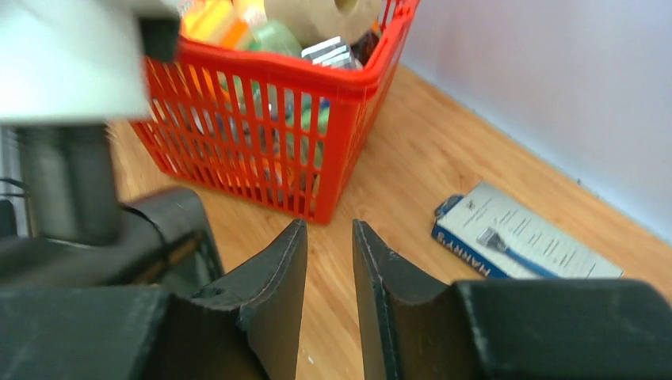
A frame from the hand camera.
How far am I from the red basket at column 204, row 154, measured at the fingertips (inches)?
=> 11.6 inches.
